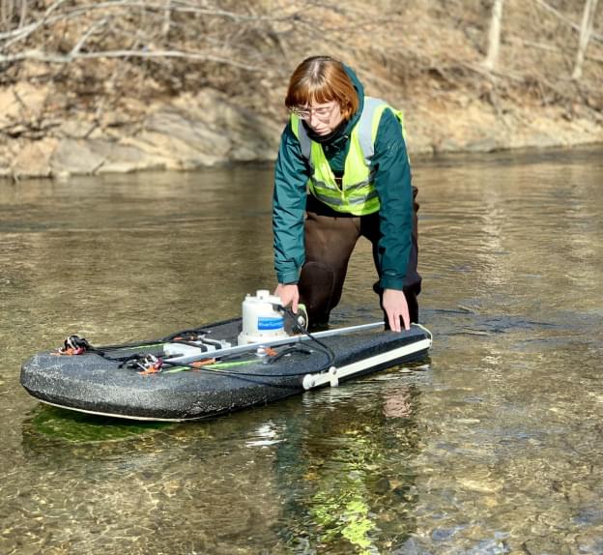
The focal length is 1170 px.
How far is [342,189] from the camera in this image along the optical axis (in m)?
5.86

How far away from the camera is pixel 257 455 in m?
4.46

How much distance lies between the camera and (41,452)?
179 inches

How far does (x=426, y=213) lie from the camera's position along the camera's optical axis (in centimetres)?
1313

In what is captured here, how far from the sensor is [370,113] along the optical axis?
551cm

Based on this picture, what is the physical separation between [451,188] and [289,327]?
1086cm

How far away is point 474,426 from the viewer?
4.77 metres

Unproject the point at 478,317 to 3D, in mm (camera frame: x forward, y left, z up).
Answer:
(6973, -1057, -239)

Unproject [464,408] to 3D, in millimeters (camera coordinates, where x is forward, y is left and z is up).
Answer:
(5031, -701, -563)

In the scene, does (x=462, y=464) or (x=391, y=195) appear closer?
(x=462, y=464)

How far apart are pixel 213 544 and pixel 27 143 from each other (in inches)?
660

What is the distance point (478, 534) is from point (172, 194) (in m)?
12.2

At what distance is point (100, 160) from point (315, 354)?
15009mm

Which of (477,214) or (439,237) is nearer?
(439,237)

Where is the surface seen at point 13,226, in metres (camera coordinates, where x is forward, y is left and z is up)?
(12.07, 2.98, 0.52)

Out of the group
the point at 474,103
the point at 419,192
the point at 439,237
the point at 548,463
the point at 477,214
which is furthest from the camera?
the point at 474,103

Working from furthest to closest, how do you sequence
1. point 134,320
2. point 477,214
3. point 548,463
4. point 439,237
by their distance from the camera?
point 477,214
point 439,237
point 134,320
point 548,463

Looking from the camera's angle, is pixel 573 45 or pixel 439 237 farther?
pixel 573 45

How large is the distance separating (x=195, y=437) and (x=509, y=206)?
30.9 ft

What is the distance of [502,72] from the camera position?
91.1 ft

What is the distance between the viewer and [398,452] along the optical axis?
4453mm

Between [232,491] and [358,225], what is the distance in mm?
2397

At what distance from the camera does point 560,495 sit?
3.97 meters
